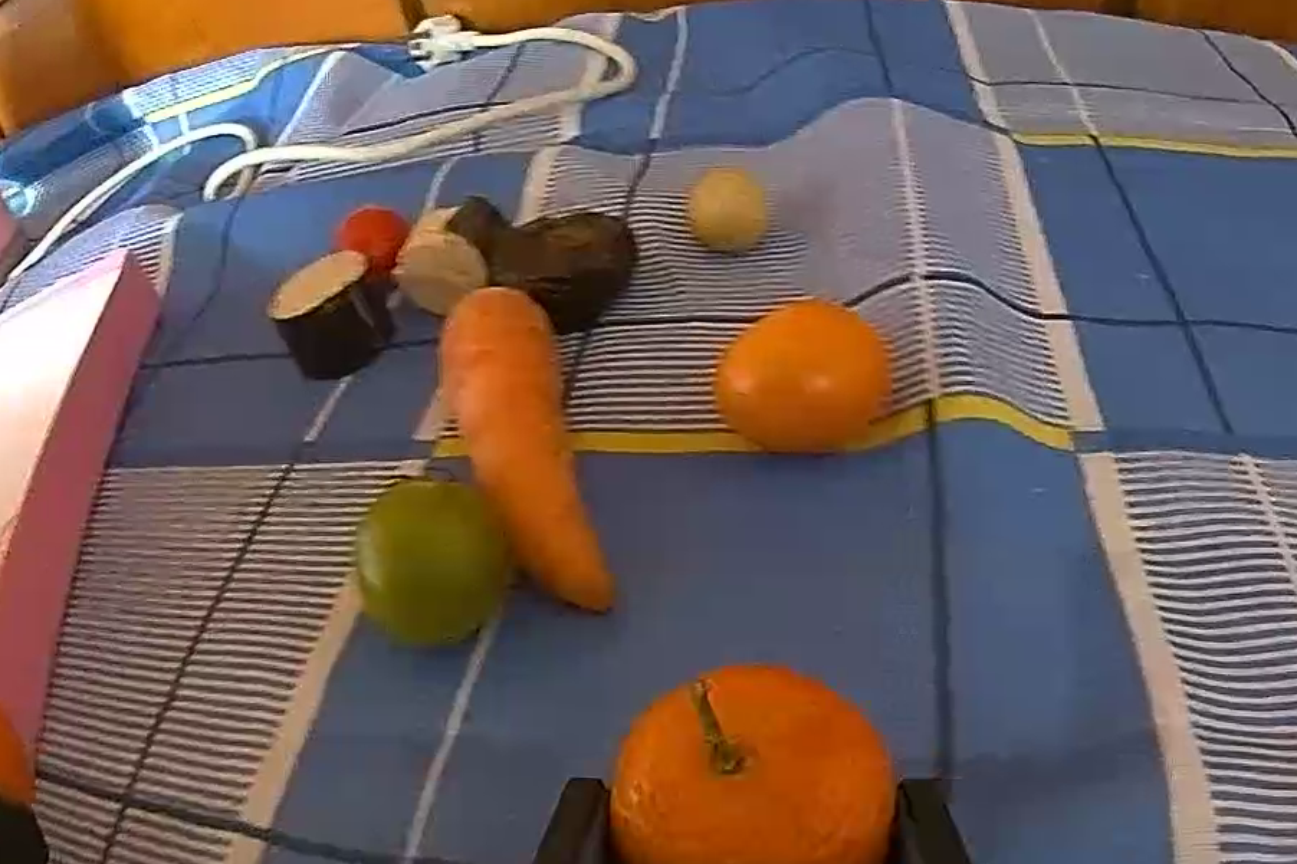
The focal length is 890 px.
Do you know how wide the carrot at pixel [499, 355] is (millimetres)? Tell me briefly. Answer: Width-wise, the carrot at pixel [499, 355] comes in at 21 millimetres.
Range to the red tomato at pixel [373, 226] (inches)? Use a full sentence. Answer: The red tomato at pixel [373, 226] lies at roughly 10.3 inches from the camera.
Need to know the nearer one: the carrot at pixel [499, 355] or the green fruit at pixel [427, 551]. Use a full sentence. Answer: For the carrot at pixel [499, 355] versus the green fruit at pixel [427, 551], closer to the camera is the green fruit.
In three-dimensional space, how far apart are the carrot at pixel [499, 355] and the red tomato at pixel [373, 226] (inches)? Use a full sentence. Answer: From the carrot at pixel [499, 355] to the red tomato at pixel [373, 226] it is 4.5 inches.
